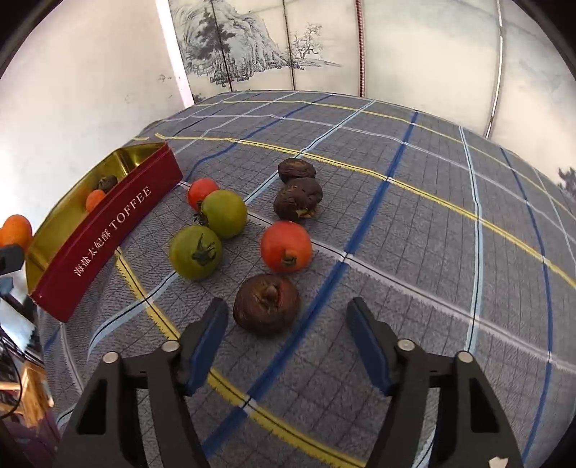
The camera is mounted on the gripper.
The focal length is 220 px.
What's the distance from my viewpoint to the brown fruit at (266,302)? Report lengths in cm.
The brown fruit at (266,302) appears at a camera distance of 11.2 cm.
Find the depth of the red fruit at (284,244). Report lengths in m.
The red fruit at (284,244) has a depth from the camera of 0.128 m.
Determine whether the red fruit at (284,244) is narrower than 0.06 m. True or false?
True
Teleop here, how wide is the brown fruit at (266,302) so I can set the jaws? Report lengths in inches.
The width across the brown fruit at (266,302) works out to 1.4 in.
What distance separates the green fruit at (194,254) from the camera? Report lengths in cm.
The distance between the lens and the green fruit at (194,254) is 12.9 cm.
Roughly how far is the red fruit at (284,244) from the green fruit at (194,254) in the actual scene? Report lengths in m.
The red fruit at (284,244) and the green fruit at (194,254) sit about 0.056 m from each other.
